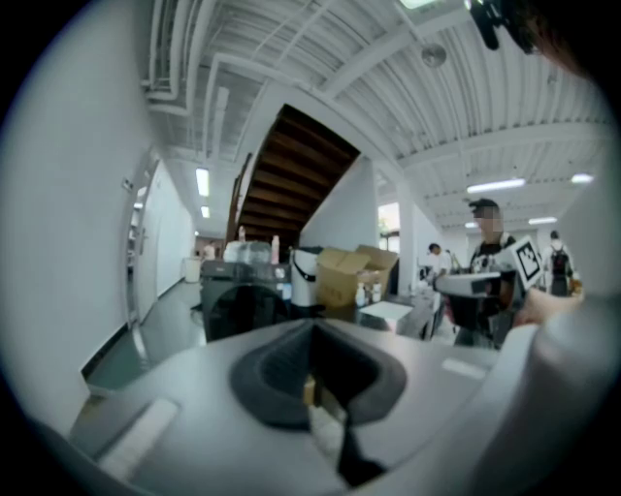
> For the point at [308, 119] and the point at [240, 266], how much farther from the camera is the first in m? Roughly is fine.
0.5 m
> Distance between the point at [351, 293] and the point at [240, 266] please
[m] Roughly is fine.
0.9 m
> How far does the point at [306, 191] lie from the point of view of this shot in m? Roughly is fine.
2.2 m
> Estimate the true distance between the point at [308, 119] and the point at [207, 309]. [m] Roughly is fine.
2.1 m
> depth from camera for the point at [360, 166]
[m] Roughly is fine.
2.0 m
> Find which of the point at [269, 136] and the point at [351, 293] lies farther from the camera.
the point at [269, 136]
> depth from camera for the point at [207, 309]
[m] Roughly is fine.
0.7 m
